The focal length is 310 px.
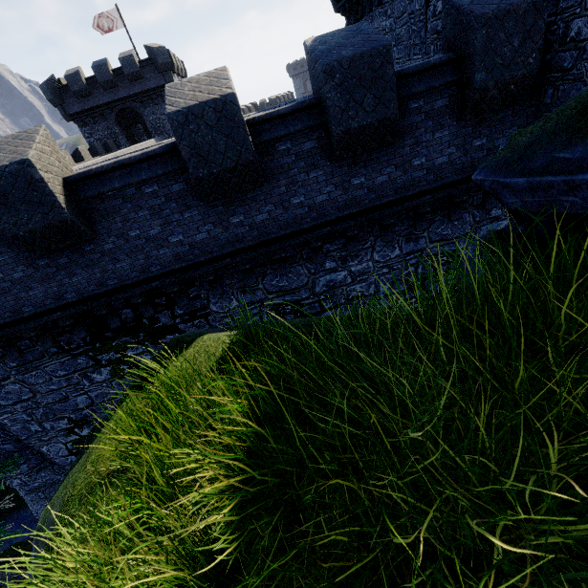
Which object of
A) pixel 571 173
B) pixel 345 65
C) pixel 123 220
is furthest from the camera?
pixel 123 220

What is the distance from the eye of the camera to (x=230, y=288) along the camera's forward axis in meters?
8.77

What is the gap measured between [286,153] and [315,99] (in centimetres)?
117

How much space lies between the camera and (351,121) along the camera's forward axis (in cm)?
611

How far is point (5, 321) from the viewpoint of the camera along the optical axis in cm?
765

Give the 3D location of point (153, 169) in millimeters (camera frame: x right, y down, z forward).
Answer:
(-2951, -2624, 6443)

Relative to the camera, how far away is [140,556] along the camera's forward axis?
182 centimetres

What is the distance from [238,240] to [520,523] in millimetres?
7135

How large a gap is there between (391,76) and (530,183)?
3527mm

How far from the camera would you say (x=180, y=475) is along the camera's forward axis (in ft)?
8.83

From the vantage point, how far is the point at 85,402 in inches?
398

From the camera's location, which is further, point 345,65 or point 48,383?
point 48,383

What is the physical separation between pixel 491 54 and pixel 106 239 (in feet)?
29.1

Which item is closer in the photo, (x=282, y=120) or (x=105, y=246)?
(x=282, y=120)

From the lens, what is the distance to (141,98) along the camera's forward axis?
29304 mm

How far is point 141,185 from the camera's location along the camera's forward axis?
21.6ft

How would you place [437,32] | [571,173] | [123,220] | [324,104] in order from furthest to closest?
[437,32] > [123,220] > [324,104] > [571,173]

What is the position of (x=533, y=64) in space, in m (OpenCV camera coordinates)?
(4.79, -4.58, 6.07)

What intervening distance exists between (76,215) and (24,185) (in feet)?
3.00

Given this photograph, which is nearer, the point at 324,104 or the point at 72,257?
the point at 324,104

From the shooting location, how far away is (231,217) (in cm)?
724

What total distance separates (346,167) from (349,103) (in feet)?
4.50

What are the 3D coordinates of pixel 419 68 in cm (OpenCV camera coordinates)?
(258, -465, 627)
